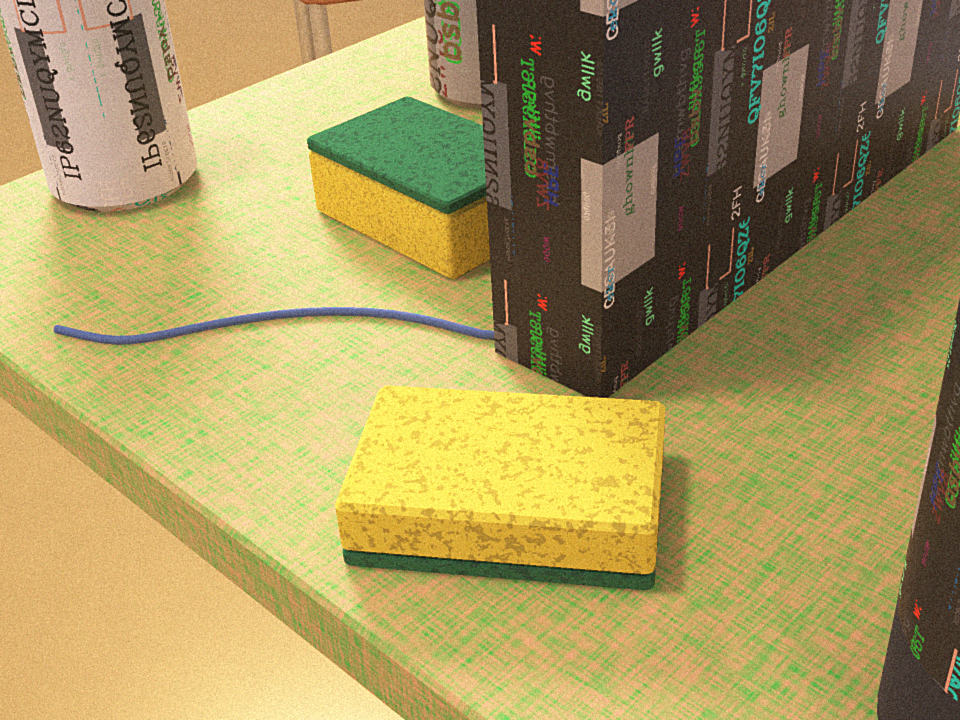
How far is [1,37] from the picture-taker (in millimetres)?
3123

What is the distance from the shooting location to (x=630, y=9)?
1.235 ft

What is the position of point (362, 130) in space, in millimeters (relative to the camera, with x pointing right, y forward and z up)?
(-54, 567, 106)

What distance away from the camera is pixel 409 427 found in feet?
1.329

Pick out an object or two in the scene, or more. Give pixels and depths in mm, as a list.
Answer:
- sponge (506, 487): 378 mm

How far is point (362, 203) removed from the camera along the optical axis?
552 mm

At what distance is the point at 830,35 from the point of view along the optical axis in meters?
0.481

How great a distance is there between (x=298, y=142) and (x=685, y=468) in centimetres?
32.2

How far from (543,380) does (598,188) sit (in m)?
0.092

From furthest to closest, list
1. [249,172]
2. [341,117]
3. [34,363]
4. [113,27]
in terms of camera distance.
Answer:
[341,117], [249,172], [113,27], [34,363]

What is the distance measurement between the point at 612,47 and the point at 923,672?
201 mm

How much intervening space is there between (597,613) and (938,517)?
122 mm

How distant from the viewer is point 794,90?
1.561 ft

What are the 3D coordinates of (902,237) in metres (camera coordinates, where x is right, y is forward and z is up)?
(0.186, 0.539, 0.054)

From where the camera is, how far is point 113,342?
500 millimetres

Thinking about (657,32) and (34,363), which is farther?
(34,363)

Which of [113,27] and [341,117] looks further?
[341,117]

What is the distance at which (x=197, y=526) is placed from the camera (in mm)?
427
